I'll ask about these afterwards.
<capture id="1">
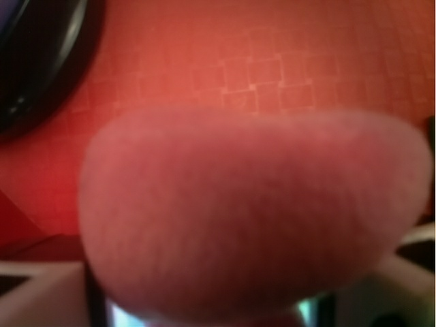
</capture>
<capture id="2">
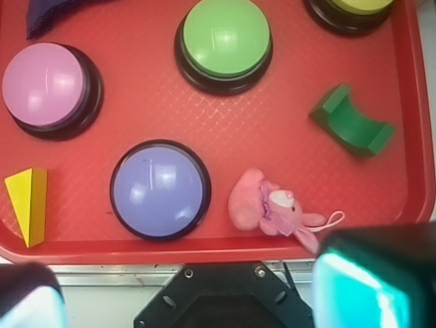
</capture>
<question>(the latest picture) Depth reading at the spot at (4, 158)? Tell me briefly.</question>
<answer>That's 27.3 cm.</answer>
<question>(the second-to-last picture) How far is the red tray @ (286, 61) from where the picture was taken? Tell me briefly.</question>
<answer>It's 7.1 cm away.</answer>
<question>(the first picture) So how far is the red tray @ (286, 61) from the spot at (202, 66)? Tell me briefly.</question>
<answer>Just about 2.7 cm.</answer>
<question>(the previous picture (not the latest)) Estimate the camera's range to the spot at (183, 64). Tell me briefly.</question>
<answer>The depth is 7.1 cm.</answer>
